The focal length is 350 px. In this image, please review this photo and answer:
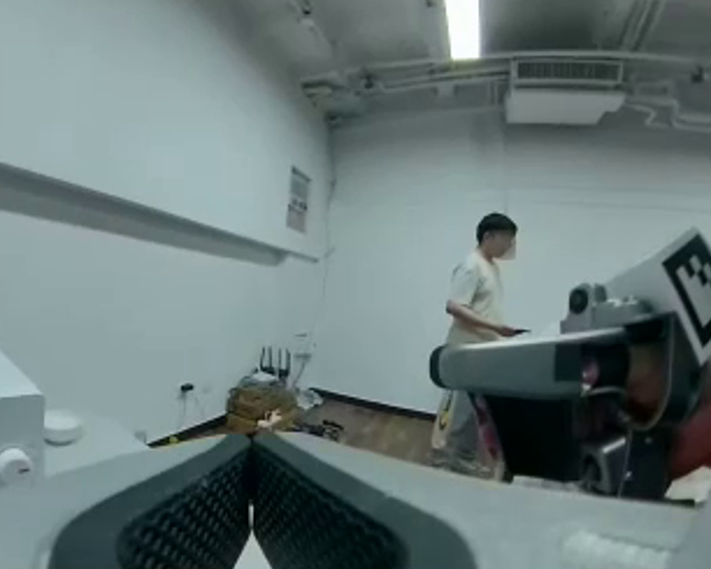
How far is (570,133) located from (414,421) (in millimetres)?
3153

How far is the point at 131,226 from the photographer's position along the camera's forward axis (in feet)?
5.049

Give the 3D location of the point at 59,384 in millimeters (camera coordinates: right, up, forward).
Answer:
(-1310, -494, 1206)

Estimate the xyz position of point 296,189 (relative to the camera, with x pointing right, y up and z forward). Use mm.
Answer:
(-518, 872, 3102)

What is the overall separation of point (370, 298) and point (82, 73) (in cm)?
309.7

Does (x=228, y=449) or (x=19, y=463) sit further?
(x=19, y=463)

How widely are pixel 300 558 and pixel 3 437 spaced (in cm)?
37.8

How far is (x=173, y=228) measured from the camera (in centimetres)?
183.7

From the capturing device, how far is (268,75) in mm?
2471

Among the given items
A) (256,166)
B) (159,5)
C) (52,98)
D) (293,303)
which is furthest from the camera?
(293,303)

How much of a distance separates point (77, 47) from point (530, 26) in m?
3.058

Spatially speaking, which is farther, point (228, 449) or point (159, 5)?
point (159, 5)

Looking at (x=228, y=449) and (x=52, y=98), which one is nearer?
(x=228, y=449)

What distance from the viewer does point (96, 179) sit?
3.920ft

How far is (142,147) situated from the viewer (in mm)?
1424

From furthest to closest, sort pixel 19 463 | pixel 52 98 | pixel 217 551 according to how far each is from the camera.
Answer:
1. pixel 52 98
2. pixel 19 463
3. pixel 217 551

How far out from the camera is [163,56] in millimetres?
1449

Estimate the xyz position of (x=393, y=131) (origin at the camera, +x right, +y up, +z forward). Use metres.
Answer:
(0.467, 1.649, 3.702)

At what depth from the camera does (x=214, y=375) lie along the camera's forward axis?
2.386 m

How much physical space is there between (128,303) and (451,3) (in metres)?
2.580

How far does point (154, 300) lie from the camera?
1.757 m

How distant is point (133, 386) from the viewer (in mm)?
1656

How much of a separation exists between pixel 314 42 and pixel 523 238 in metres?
2.539
